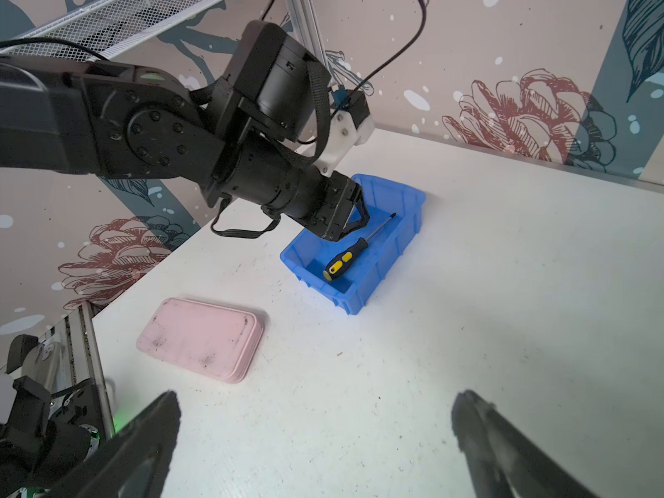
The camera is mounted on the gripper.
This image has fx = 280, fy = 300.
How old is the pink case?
Can't tell from the photo.
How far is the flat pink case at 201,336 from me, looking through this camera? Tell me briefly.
About 39.8 centimetres.
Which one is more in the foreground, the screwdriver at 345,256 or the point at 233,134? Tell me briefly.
The point at 233,134 is closest.
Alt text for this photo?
A black robot arm reaches over a blue bin holding a screwdriver on a white table.
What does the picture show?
A white table with a flat pink case and a blue bin containing a black and yellow screwdriver, with a black robot arm above the bin and floral wallpaper behind.
